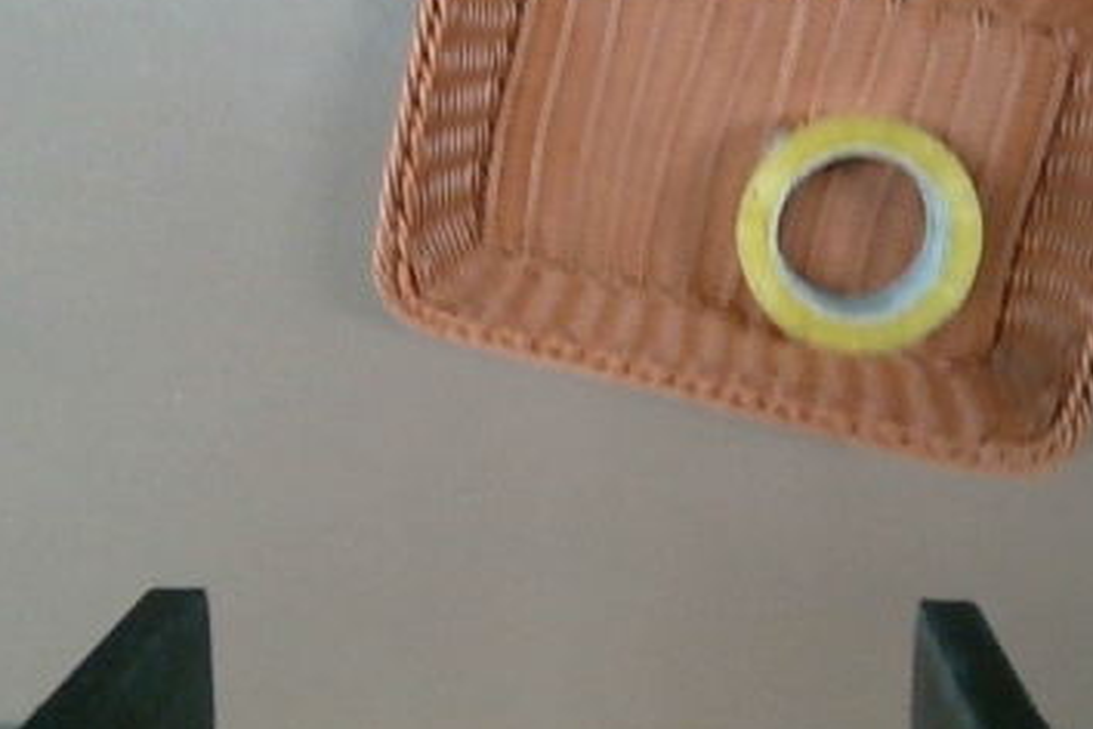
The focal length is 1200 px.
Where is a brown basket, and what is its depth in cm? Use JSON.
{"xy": [646, 1], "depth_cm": 60.2}
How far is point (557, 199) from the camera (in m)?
0.618
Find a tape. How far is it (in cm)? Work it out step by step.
Position in the image: (893, 316)
Opposite edges: (736, 236), (980, 236)
Apparent size = 980 - 736 = 244 px
True size: about 11.4 cm
Distance from the camera = focal length * true size / apparent size = 1200 * 11.4 / 244 = 56.1 cm
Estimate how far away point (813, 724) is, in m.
0.654
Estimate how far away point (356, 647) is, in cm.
66.0
